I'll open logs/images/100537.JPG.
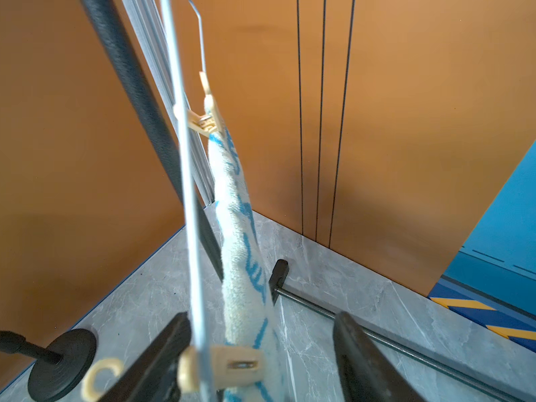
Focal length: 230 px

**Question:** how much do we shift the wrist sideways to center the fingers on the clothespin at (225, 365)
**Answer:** 0.6in left

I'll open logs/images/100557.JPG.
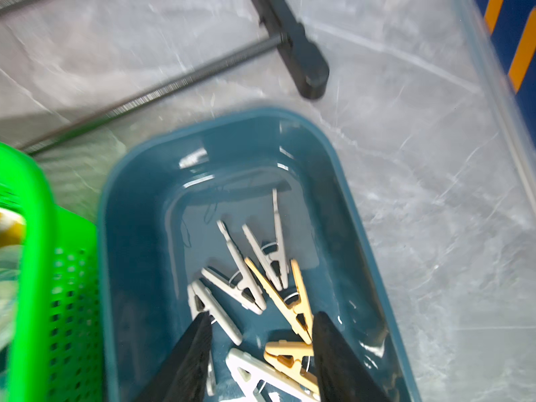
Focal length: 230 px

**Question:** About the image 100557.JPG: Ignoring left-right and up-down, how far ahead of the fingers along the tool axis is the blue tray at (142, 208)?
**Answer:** around 3.8in

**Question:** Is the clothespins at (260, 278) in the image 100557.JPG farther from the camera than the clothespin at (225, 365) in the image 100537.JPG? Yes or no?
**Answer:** yes

